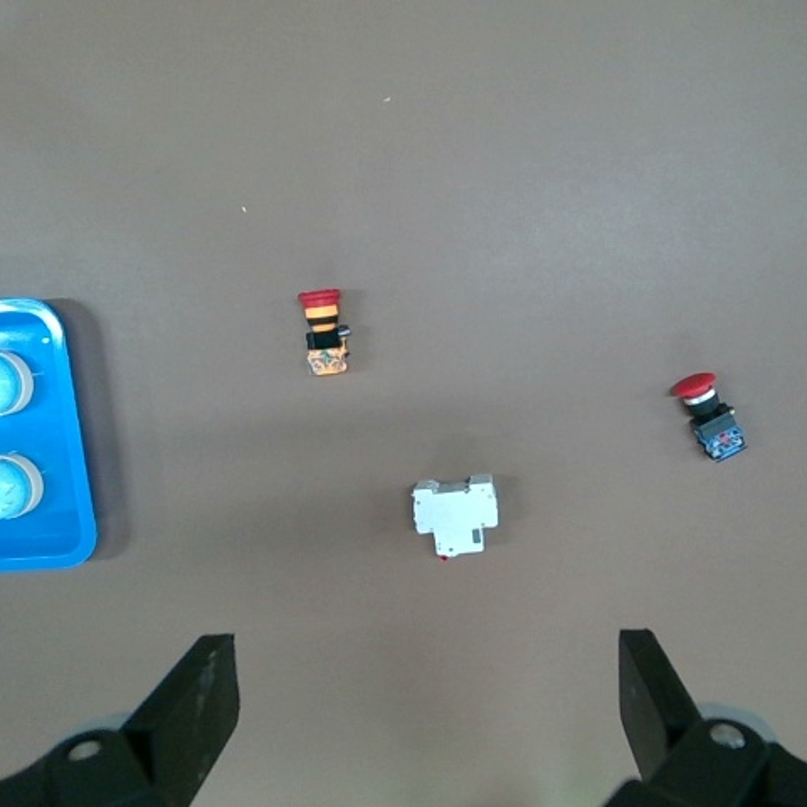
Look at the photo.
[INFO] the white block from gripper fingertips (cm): 45
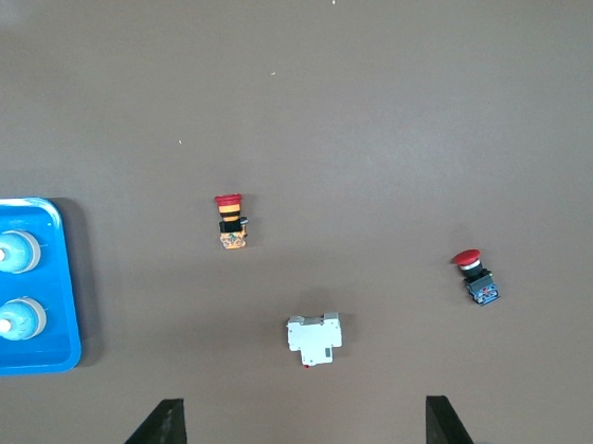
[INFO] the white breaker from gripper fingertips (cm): 44
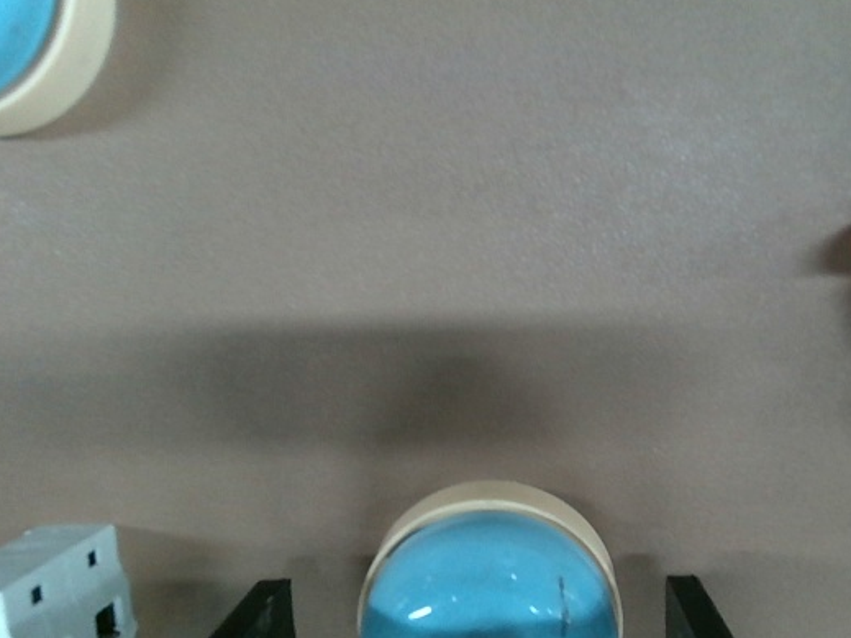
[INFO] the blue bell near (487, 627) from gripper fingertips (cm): 4
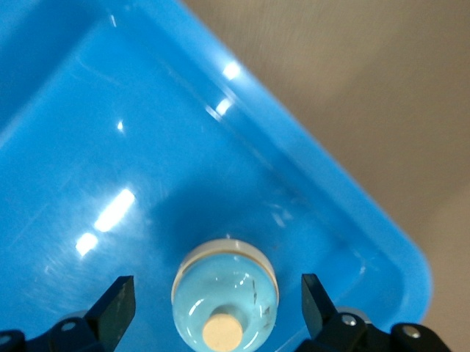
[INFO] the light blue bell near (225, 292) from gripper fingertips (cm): 2
